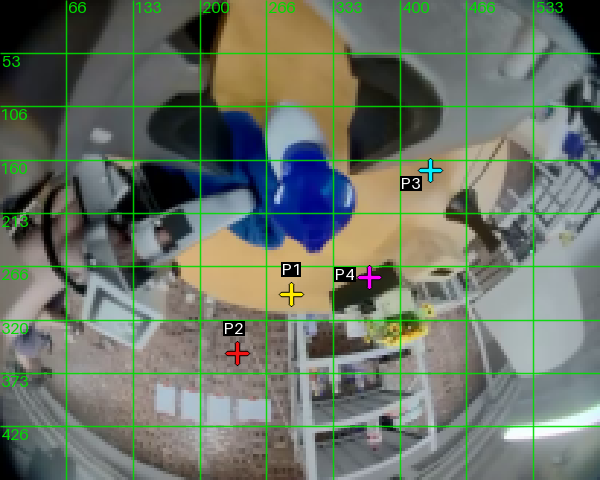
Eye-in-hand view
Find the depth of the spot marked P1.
About 54.8 centimeters
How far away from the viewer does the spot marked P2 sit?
About 116.9 centimeters
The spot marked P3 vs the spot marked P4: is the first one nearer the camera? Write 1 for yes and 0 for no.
1
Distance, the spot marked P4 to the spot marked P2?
About 142.8 centimeters
